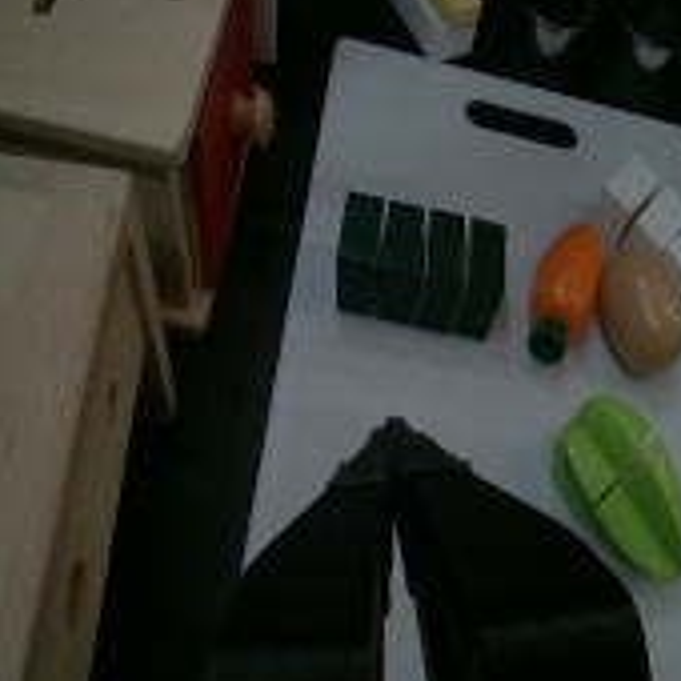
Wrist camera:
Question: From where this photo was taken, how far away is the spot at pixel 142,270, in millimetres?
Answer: About 246mm.

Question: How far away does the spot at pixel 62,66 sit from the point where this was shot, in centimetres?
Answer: 26.1cm from the camera.

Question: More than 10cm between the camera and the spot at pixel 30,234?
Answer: yep

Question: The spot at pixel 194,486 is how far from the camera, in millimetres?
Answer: Roughly 299mm.

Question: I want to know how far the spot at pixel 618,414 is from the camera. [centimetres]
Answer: 29.0cm from the camera.

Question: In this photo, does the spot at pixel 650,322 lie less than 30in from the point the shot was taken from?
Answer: yep

